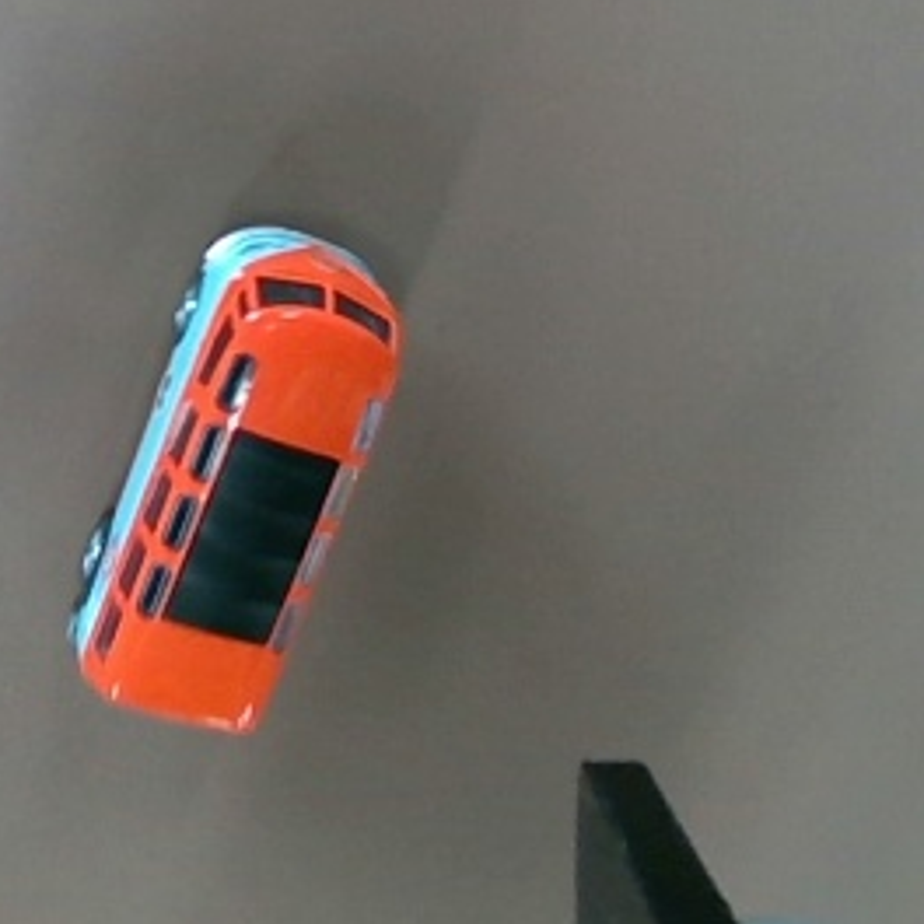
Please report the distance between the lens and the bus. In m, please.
About 0.324 metres
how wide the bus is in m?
About 0.055 metres
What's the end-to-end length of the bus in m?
About 0.125 metres
